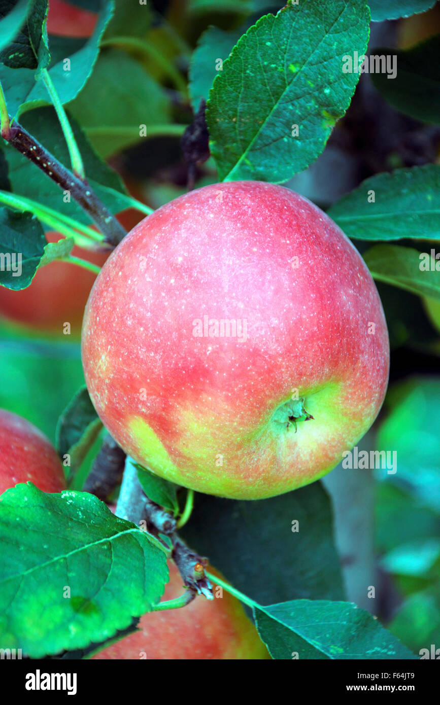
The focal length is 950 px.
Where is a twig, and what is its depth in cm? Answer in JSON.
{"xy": [158, 527], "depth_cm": 24.1}
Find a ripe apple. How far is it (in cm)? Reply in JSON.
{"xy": [237, 342], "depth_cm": 20.1}
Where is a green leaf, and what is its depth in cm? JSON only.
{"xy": [271, 542], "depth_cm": 27.6}
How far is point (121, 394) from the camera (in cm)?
21.2
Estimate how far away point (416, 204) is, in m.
0.26
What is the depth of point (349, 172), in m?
0.37
